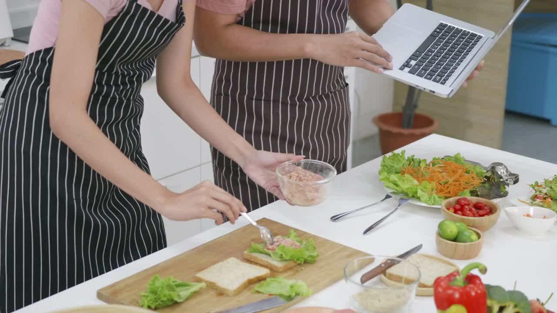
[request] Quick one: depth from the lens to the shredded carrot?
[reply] ~8.0 feet
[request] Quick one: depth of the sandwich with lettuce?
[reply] ~6.9 feet
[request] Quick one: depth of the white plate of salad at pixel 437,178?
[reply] ~8.0 feet
